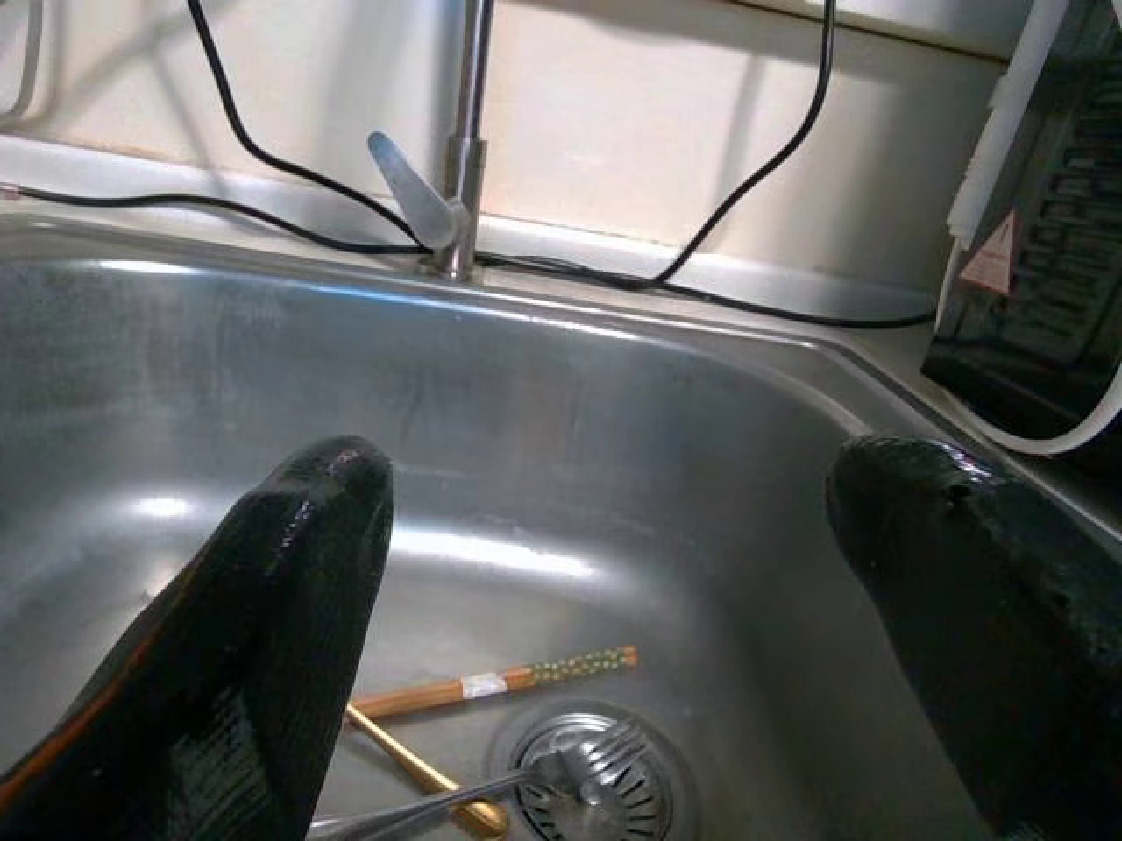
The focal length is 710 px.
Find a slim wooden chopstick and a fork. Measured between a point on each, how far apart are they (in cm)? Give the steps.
Slim wooden chopstick: at (458, 691), depth ~ 36.6 cm
Fork: at (602, 757), depth ~ 35.3 cm
Difference in the image plane ~ 7.9 cm
Depth difference = 36.6 - 35.3 = 1.3 cm
Straight-line distance = sqrt(difference in the image plane**2 + depth difference**2) = sqrt(7.9**2 + 1.3**2) = 8.0 cm
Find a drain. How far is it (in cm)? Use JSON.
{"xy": [644, 806], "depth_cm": 33.4}
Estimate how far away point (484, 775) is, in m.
0.333
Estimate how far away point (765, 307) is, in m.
0.515
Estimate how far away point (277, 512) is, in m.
0.072
